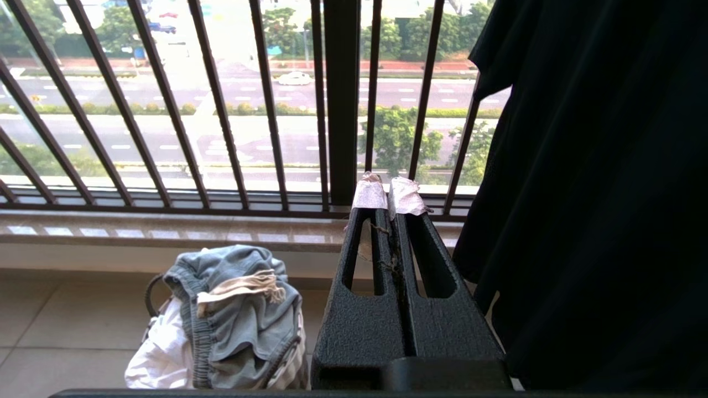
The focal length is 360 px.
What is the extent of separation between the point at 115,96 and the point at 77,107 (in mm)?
136

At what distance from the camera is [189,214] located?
1329 millimetres

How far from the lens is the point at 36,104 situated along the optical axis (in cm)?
107.4

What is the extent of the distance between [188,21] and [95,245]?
35.24 inches

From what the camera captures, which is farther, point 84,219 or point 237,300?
point 84,219

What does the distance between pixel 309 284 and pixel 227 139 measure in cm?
59.9

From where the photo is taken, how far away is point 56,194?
1.297 meters

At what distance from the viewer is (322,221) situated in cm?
130.0

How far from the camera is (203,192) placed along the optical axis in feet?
4.204

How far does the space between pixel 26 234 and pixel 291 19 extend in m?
1.247

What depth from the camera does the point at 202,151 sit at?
1.204 metres

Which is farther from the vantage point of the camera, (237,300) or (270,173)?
(270,173)

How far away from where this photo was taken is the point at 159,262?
132.5 cm

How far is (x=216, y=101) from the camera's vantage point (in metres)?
1.066

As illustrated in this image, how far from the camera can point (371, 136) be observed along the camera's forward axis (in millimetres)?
1091

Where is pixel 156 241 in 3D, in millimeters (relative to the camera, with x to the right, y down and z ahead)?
(-724, 149, 1275)

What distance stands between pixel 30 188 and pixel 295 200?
3.211ft

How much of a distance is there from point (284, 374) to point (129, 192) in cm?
99.6

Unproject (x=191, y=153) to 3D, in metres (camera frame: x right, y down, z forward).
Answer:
(-0.560, -0.156, 1.199)

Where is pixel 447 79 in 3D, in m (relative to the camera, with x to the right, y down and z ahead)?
(0.244, -0.330, 0.978)

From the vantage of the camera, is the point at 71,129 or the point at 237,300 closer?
the point at 237,300
